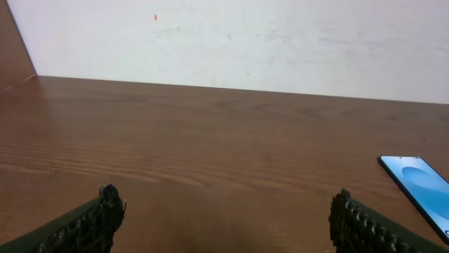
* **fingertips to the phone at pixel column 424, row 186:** 38.0 cm.
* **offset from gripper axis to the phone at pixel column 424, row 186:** 29.2 cm right, 15.3 cm down.
